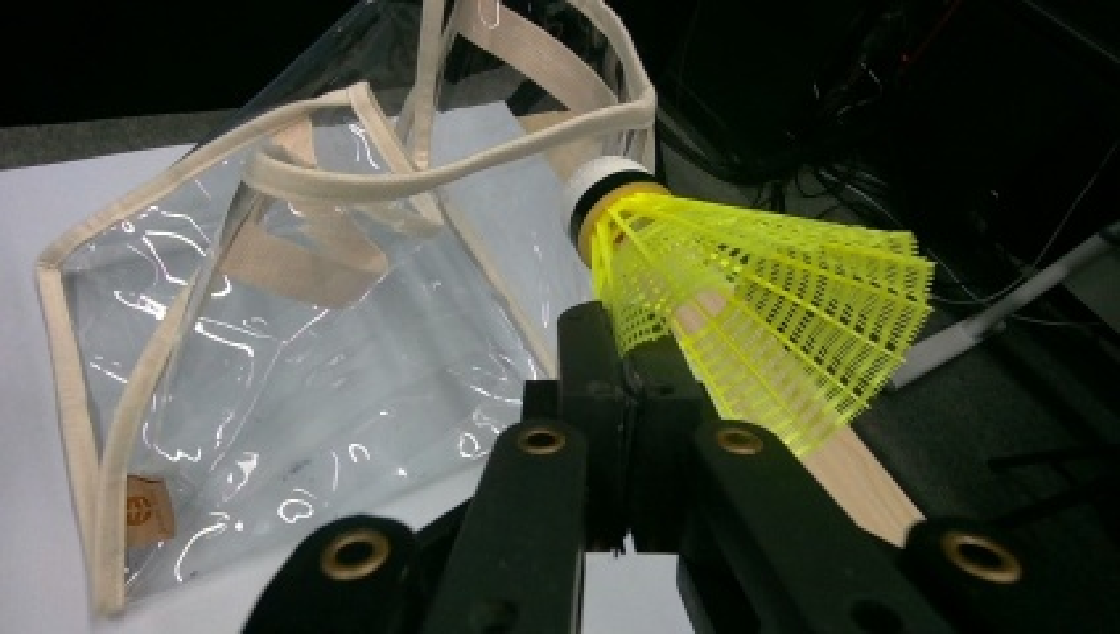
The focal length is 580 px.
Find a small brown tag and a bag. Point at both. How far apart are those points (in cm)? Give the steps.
Small brown tag: at (149, 516), depth ≈ 25.2 cm
Bag: at (328, 389), depth ≈ 32.8 cm
Difference across the image ≈ 6.8 cm
Depth difference = 32.8 − 25.2 = 7.6 cm
Total distance = √(difference across the image² + depth difference²) = √(6.8² + 7.6²) = 10.2 cm
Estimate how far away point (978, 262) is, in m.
1.59
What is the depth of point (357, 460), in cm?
30.9
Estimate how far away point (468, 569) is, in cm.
5.1
